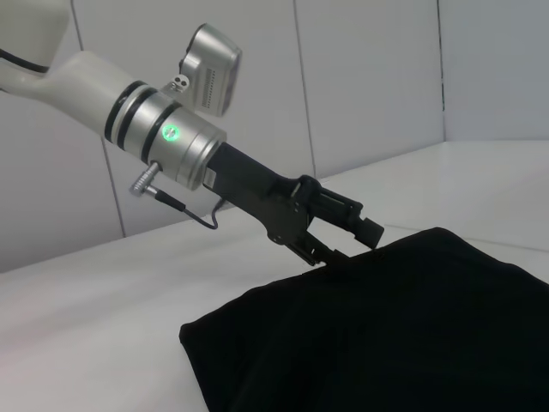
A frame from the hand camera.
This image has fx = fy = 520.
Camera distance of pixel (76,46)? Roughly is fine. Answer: About 31 in
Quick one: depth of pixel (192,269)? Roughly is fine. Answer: About 24 in
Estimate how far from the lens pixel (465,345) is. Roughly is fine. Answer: About 14 in
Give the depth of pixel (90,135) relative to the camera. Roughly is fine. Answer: About 32 in
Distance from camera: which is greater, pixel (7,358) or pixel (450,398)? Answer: Pixel (7,358)
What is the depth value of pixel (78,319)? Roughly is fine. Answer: About 20 in
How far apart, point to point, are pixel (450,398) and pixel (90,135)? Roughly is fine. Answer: About 27 in
